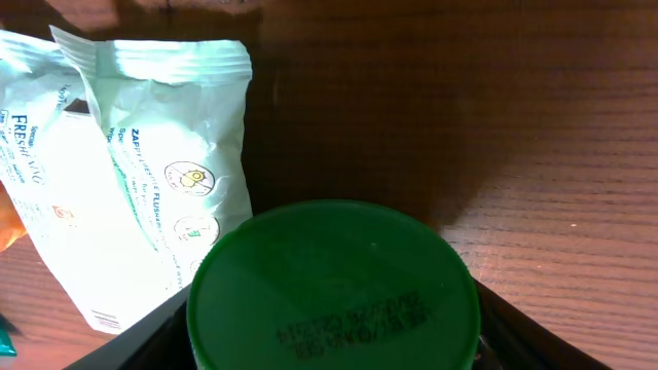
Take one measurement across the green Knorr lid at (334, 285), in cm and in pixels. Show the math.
Real size: about 6.1 cm
Edges: (192, 285), (473, 285)
Size in pixels = 473 - 192 = 281 px
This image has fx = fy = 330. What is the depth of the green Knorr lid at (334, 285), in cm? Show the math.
Depth = focal length * real size / size in pixels = 330 * 6.1 / 281 = 7.2 cm
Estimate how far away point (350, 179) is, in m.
0.104
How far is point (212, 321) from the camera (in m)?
0.066
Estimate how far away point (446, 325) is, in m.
0.065
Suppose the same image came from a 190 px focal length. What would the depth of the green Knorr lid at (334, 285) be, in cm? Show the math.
Depth = focal length * real size / size in pixels = 190 * 6.1 / 281 = 4.1 cm
